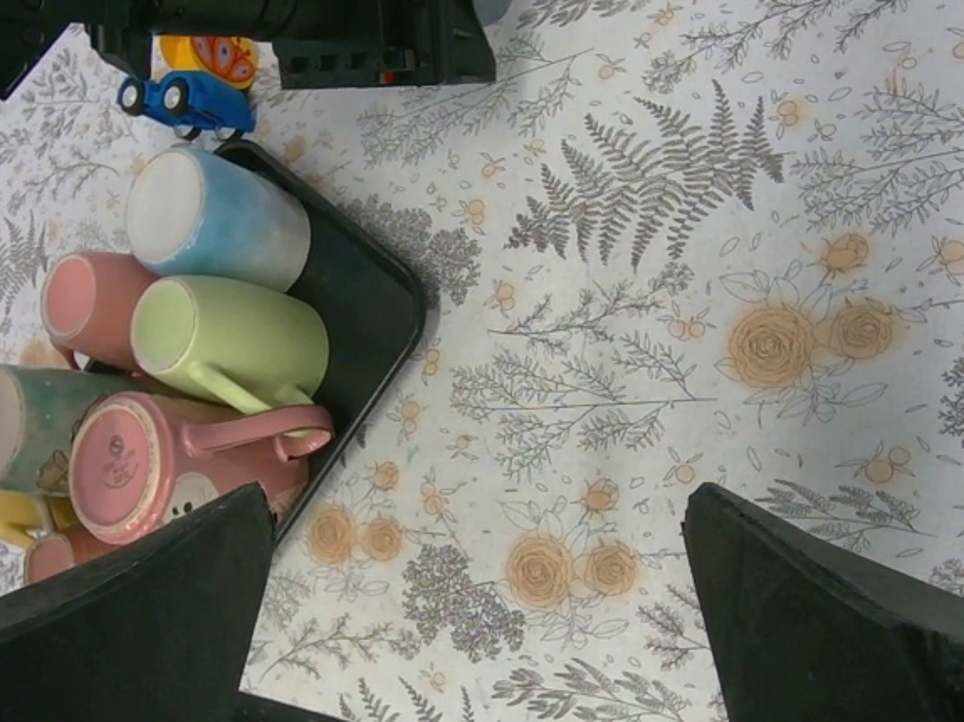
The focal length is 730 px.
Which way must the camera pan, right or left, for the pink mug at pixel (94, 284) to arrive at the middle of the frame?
left
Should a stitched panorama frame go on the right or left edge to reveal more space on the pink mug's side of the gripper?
left
